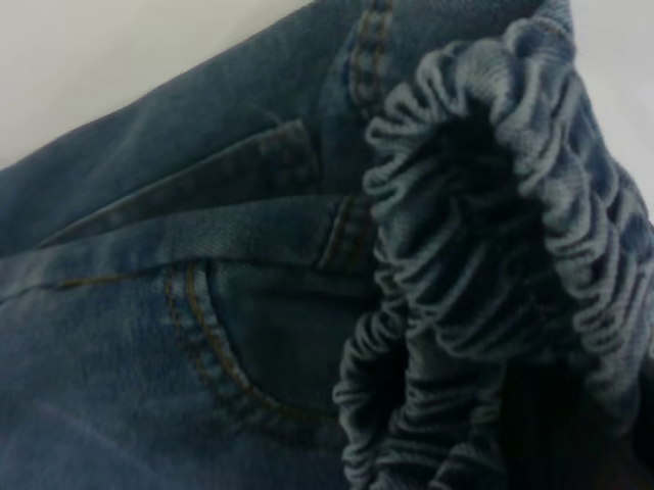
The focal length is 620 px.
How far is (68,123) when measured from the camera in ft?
0.774

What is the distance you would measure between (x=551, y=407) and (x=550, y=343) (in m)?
0.017

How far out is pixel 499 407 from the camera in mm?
123

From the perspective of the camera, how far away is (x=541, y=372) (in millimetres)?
112

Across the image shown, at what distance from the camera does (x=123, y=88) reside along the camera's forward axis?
9.42 inches

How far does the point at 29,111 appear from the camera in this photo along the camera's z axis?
0.234 meters

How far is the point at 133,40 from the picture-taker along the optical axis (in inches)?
9.53

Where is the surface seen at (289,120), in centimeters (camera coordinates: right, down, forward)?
(-1.4, -4.3, 20.5)

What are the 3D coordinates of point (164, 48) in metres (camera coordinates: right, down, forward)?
(-0.065, -0.079, 0.243)

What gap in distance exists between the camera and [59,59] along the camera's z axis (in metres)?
0.237

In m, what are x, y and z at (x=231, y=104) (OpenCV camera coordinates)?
(-0.035, -0.050, 0.212)

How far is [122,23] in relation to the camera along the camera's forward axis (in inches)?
9.55

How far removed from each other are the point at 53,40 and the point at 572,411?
0.738 ft

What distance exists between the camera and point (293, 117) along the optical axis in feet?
0.670
